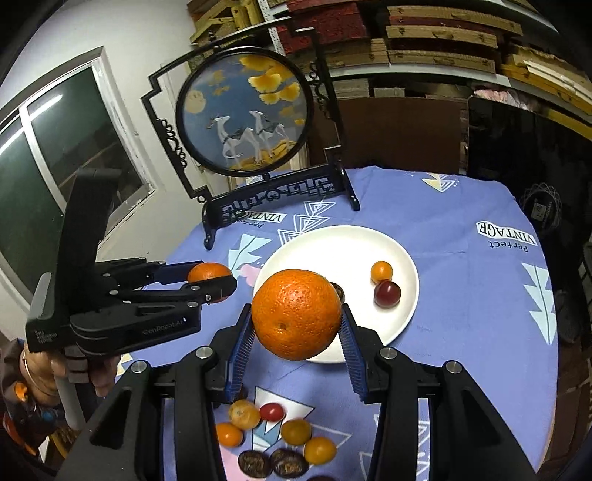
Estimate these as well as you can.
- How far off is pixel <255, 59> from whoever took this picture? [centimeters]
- 33.1cm
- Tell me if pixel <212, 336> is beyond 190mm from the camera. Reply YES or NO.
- YES
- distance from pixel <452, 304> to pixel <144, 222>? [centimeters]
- 149.7cm
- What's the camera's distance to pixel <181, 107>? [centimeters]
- 37.8cm
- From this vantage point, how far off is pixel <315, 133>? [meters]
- 1.120m
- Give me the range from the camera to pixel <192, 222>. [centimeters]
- 145.8cm
